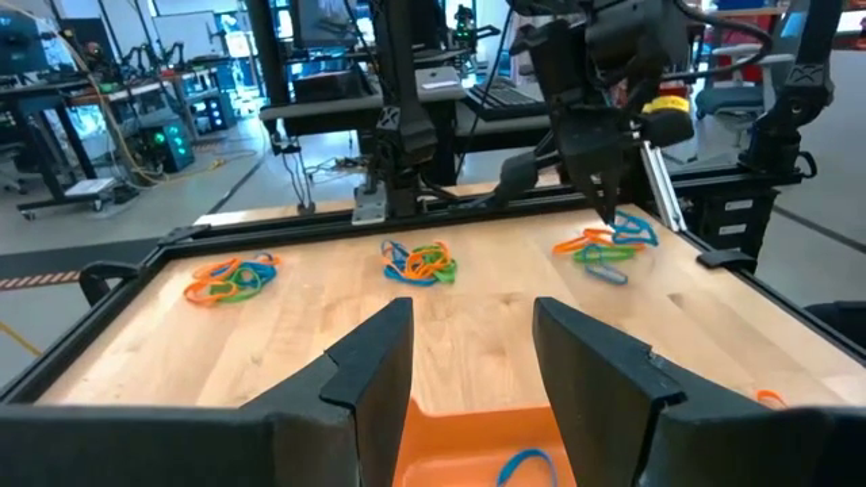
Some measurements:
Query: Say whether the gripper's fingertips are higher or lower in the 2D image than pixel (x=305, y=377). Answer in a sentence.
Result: The gripper's fingertips are higher in the 2D image.
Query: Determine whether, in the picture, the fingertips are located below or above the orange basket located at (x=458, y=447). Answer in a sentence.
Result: The fingertips appear above the orange basket located at (x=458, y=447) in the picture.
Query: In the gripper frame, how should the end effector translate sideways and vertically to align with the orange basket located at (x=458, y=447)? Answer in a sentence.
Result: In the gripper's frame, pointing the fingers straight at the orange basket located at (x=458, y=447) calls for a shift of 4 millimeters to the right and 181 millimeters down.
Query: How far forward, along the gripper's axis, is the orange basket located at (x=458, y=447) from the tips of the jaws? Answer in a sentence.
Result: The along-axis distance from the fingertips to the orange basket located at (x=458, y=447) works out to 144 millimeters.
